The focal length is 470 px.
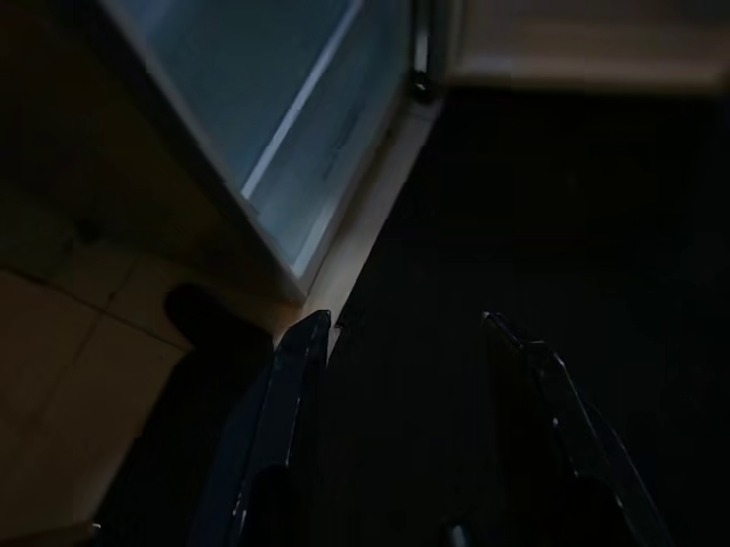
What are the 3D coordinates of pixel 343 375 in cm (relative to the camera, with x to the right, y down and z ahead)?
(-3.4, 14.1, 63.5)

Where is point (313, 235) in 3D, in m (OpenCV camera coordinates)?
(-0.078, -0.051, 0.649)

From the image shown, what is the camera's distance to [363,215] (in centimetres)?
74.4

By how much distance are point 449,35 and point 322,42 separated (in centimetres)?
31.7

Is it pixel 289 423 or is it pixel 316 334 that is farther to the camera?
pixel 316 334

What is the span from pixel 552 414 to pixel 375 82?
675 mm

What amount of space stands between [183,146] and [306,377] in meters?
0.302

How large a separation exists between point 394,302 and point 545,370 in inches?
23.33

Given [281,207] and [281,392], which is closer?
[281,392]

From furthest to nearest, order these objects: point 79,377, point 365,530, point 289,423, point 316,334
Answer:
point 79,377 > point 365,530 > point 316,334 > point 289,423

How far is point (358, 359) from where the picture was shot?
64.2cm

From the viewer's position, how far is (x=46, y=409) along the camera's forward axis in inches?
26.45

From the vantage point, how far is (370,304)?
67.6cm

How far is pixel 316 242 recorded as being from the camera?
64.8 centimetres

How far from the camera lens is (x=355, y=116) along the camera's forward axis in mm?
645

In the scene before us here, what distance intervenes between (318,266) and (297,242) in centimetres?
9.4

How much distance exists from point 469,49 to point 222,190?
56.1cm

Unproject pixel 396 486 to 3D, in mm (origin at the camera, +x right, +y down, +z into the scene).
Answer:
(34, 264, 574)

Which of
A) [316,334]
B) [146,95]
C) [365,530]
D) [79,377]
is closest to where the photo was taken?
[316,334]

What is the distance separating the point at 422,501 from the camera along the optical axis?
0.564 m

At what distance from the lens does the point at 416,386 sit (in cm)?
62.0

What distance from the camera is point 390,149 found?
79.6cm
